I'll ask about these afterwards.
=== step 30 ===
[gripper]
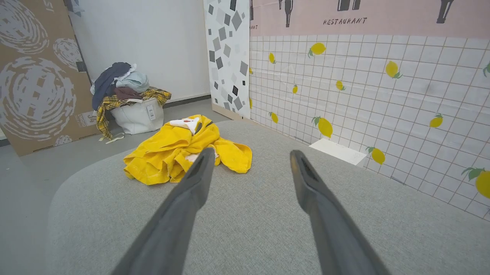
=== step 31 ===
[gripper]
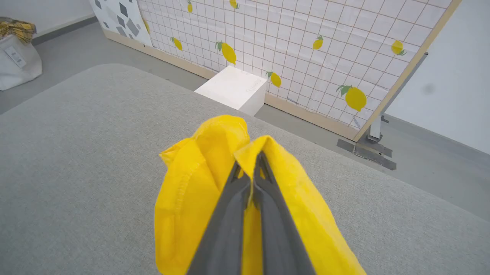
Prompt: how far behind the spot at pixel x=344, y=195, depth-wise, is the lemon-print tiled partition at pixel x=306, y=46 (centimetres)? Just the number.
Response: 38.0

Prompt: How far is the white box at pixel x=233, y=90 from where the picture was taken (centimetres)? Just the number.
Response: 80.1

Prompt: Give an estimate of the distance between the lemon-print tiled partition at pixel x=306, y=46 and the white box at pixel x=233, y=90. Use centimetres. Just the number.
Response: 32.6

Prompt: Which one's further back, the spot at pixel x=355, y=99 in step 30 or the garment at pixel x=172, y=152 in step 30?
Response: spot at pixel x=355, y=99 in step 30

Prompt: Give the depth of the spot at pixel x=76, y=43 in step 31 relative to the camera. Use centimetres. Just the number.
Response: 131.3

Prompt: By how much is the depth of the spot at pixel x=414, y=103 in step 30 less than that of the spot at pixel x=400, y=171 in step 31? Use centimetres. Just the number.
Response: 11.7

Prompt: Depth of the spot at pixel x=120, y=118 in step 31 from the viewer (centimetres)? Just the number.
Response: 36.8

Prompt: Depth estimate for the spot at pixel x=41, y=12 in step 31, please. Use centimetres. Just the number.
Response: 122.1

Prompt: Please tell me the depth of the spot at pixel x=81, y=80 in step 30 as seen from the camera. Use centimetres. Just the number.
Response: 117.7

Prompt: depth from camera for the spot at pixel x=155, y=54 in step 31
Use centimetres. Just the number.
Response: 116.6

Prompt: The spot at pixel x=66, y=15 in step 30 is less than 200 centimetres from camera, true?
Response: Yes.

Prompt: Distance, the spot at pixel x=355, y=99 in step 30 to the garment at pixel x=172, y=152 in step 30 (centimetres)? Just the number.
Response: 76.0

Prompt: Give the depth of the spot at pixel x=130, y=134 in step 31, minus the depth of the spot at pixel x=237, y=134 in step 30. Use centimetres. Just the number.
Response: -17.8

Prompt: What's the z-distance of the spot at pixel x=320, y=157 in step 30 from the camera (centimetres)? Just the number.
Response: 41.4

